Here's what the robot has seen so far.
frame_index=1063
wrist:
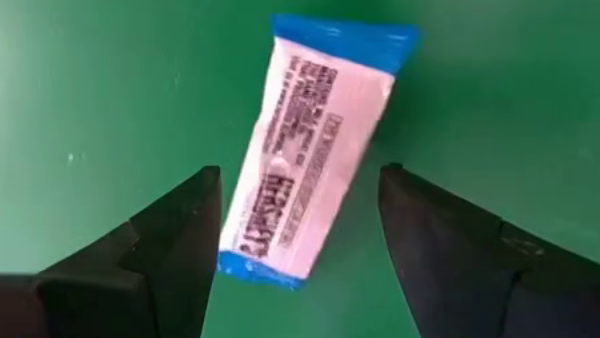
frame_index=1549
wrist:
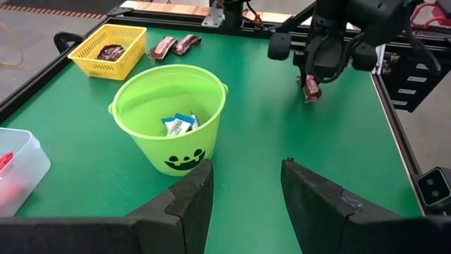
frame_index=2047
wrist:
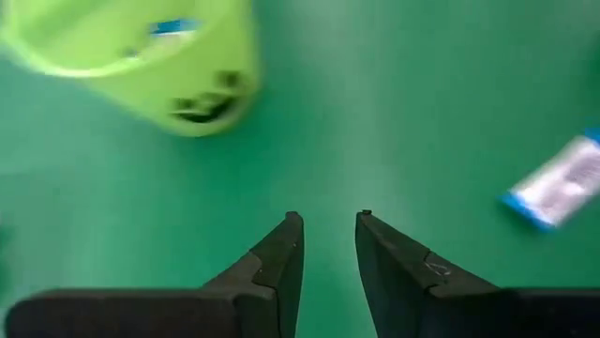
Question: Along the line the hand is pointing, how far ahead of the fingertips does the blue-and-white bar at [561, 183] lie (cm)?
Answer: About 10.3 centimetres.

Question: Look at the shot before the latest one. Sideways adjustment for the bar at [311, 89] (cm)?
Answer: 15.2 centimetres to the right.

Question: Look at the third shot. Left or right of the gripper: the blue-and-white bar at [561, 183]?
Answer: Right.

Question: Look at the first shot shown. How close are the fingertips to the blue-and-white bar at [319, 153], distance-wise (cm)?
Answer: About 0.9 centimetres.

